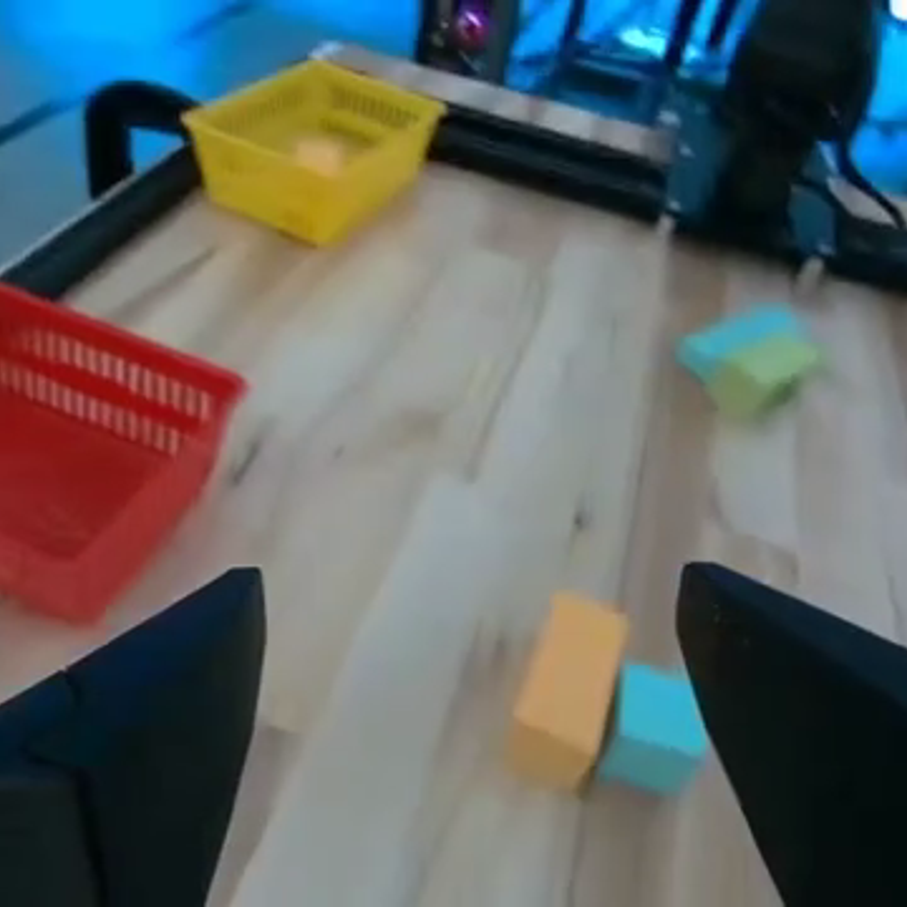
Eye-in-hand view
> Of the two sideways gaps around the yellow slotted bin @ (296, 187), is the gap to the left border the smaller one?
yes
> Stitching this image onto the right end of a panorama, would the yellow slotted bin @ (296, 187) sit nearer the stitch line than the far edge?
yes
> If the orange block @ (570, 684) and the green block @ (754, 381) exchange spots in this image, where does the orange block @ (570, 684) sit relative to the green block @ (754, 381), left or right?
right
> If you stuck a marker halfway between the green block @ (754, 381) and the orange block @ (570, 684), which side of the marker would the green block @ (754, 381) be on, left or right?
right
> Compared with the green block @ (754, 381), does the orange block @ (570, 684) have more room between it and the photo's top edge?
yes
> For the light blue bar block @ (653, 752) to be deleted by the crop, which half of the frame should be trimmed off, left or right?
right
